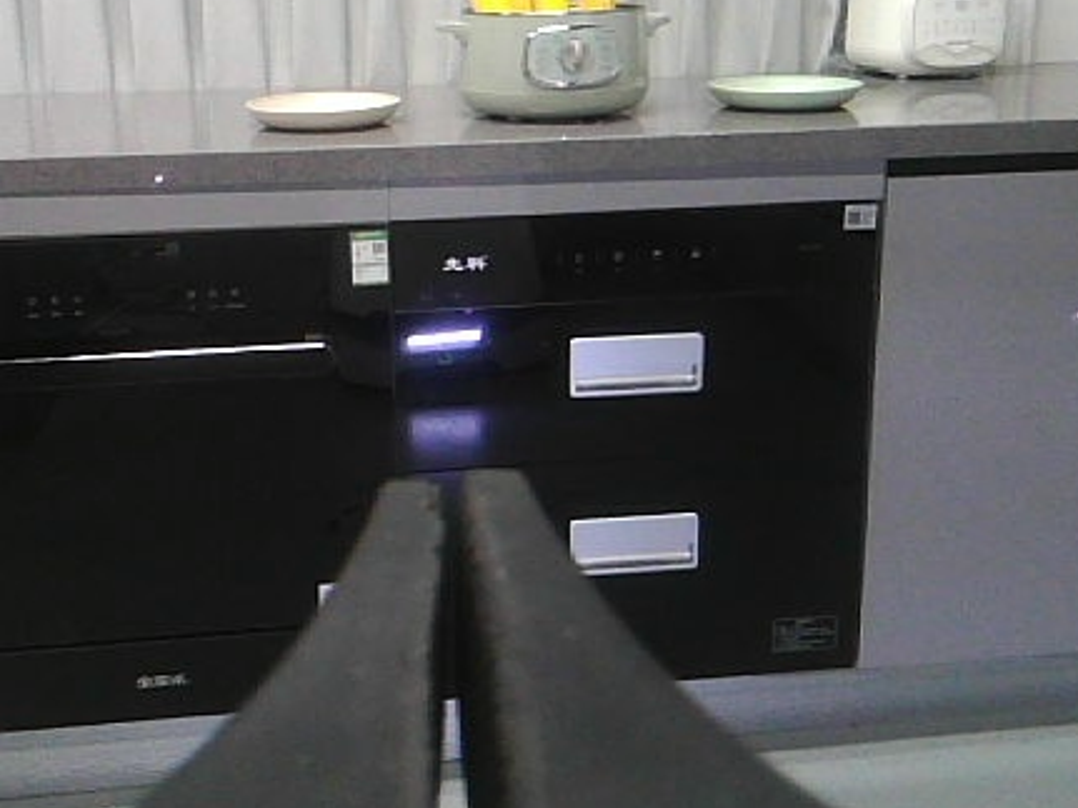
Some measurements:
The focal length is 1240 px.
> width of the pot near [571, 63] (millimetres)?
about 123 mm
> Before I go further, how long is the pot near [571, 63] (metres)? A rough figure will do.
about 0.23 m
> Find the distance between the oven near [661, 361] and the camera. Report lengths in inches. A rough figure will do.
about 58 in
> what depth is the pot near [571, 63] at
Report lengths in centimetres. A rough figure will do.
about 145 cm
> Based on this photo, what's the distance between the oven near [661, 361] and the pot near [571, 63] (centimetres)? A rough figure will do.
about 37 cm
